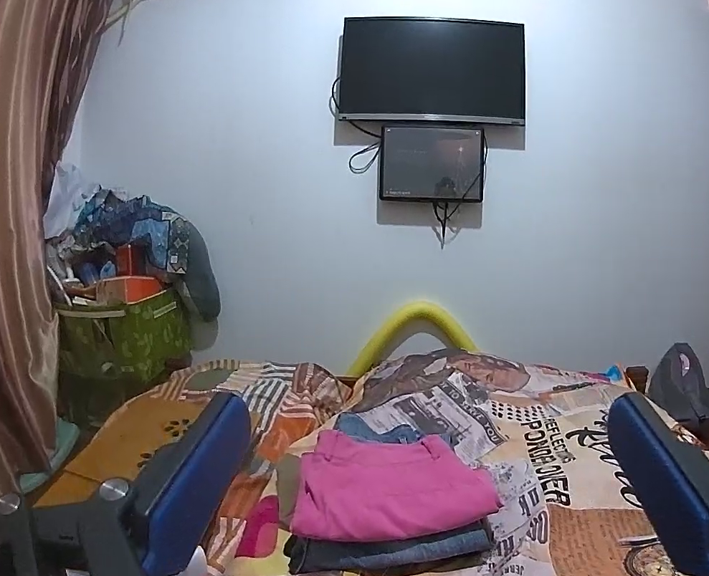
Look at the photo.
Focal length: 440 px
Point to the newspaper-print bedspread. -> [577, 534]
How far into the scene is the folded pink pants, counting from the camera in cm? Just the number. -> 53
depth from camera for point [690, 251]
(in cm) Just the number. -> 158
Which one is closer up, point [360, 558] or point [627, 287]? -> point [360, 558]
